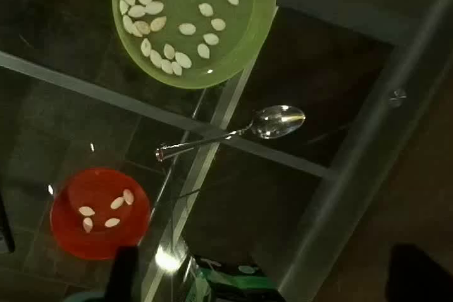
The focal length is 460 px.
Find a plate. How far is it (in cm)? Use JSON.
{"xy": [247, 18], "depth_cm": 53.8}
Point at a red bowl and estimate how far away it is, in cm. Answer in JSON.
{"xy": [95, 185], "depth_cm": 58.3}
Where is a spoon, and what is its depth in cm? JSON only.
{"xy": [278, 119], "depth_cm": 60.5}
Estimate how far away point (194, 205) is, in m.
0.660
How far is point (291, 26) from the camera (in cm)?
57.3
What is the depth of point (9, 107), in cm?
54.1
